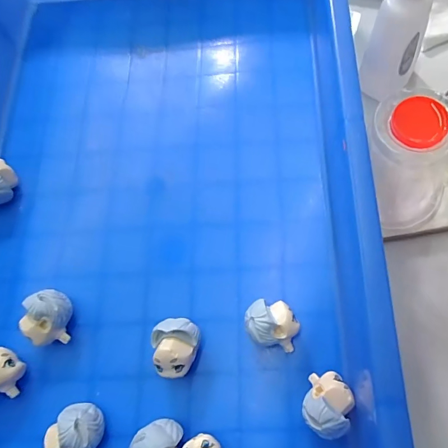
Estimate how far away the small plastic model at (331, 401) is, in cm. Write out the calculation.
Edges: (329, 370), (329, 439)
True span ≈ 3.3 cm
Span in pixels = 439 − 370 = 69 px
Focal length ≈ 380 px
Distance = focal length × true span / span in pixels = 380 × 3.3 / 69 = 18.2 cm
